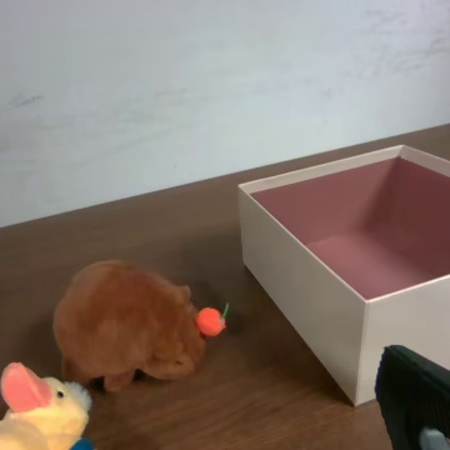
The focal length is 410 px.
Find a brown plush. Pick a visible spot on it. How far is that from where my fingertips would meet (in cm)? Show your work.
Where the fingertips would meet: pixel (185, 369), depth ~ 9.5 cm
Brown plush: pixel (125, 313), depth ~ 28.3 cm
Ahead = object depth - fingertip depth = 28.3 - 9.5 = 18.8 cm
Right of the fingertips ~ -4.3 cm
Down from the fingertips ~ 2.7 cm
Straight-line distance = sqrt(ahead**2 + right**2 + down**2) = sqrt(18.8**2 + (-4.3)**2 + 2.7**2) = 19.5 cm
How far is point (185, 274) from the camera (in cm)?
43.3
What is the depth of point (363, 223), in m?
0.46
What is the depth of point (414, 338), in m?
0.27
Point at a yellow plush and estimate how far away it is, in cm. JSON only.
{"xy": [44, 423], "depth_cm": 24.1}
